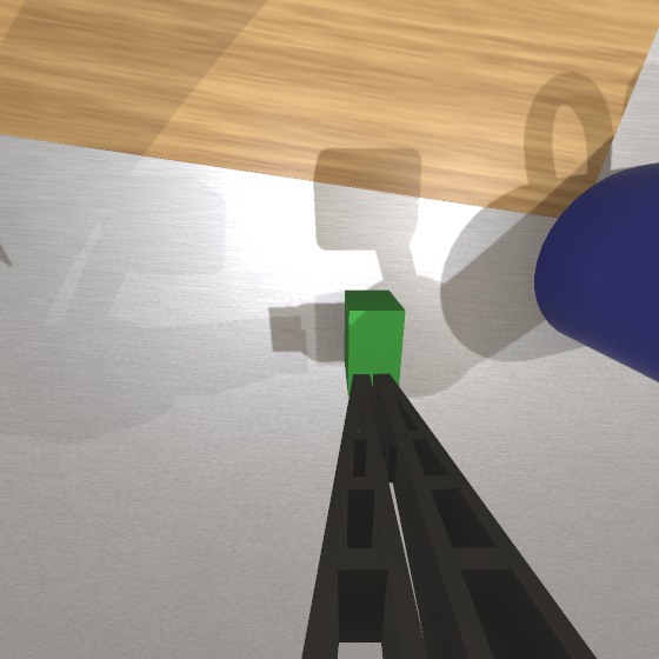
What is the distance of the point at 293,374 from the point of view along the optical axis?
161mm

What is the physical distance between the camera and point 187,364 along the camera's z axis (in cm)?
15.9

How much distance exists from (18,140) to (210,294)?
95 millimetres

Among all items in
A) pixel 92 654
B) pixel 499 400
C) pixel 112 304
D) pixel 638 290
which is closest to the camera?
pixel 638 290

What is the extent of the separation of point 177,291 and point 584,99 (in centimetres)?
18.9

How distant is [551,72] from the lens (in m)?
0.114

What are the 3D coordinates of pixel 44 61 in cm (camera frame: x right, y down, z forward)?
(-10.7, -10.1, 11.3)

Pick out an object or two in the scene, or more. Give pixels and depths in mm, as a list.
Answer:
- block (373, 334): 117 mm

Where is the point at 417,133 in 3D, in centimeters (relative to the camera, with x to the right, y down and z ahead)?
(3.5, -7.9, 12.1)

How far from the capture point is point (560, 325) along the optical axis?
139 millimetres

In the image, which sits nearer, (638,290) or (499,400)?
(638,290)

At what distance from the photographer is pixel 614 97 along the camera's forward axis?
0.117 meters

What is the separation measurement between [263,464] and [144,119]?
18.1 cm

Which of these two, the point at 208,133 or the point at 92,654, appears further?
the point at 92,654

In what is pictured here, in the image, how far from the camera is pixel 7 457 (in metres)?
0.180

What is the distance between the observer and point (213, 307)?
148 millimetres

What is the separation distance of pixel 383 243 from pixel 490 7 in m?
0.088

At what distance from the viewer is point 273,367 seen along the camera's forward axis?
0.159 metres
